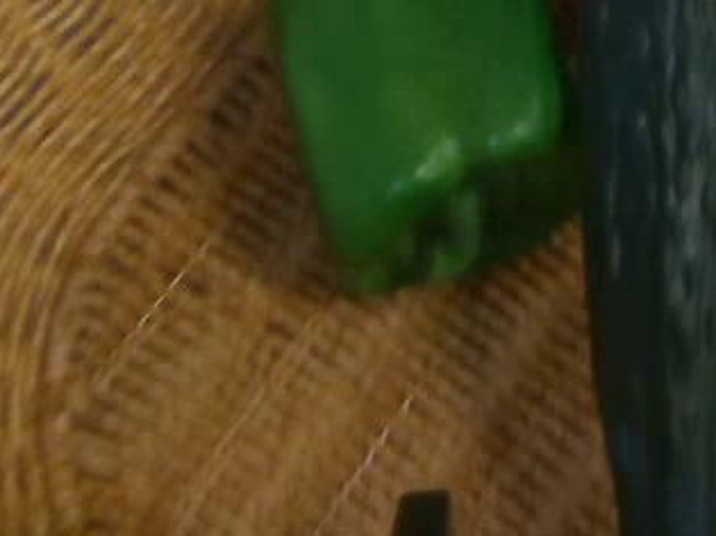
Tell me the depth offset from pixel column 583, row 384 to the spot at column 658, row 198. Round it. -3 inches
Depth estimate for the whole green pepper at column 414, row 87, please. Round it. 11 inches
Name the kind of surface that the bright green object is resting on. a woven wicker surface
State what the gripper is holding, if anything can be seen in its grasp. nothing visible
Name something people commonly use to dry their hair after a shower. a towel
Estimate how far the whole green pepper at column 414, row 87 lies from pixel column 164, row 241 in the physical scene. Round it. 3 inches
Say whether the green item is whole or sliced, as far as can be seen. it looks whole
